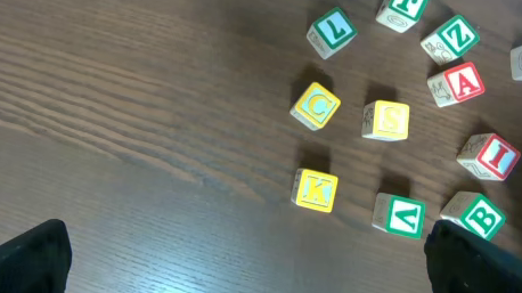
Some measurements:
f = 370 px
Q1. What distance along the pointing axis separates the jaws from the cube (inches)?
A1. Roughly 8.9 in.

Q2. For alignment with the cube, is a left correction of the hand required? Return a boolean.
A2. False

